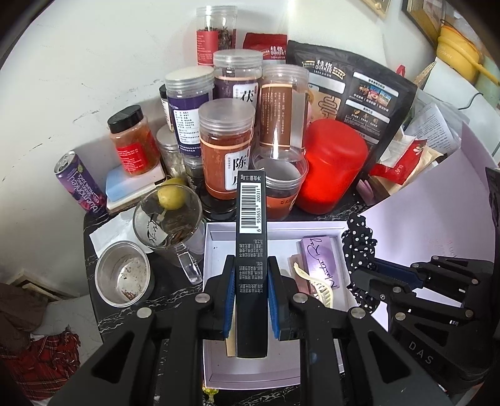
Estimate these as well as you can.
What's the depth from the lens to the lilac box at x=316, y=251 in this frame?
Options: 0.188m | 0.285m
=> 0.285m
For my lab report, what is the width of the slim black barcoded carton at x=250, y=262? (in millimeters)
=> 17mm
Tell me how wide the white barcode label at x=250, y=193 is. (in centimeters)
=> 1.3cm
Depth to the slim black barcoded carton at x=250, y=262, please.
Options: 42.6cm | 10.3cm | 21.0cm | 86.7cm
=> 10.3cm
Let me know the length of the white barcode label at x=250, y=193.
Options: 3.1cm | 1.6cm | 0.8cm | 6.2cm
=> 3.1cm
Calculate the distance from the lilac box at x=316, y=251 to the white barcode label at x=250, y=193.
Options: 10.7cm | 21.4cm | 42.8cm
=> 21.4cm
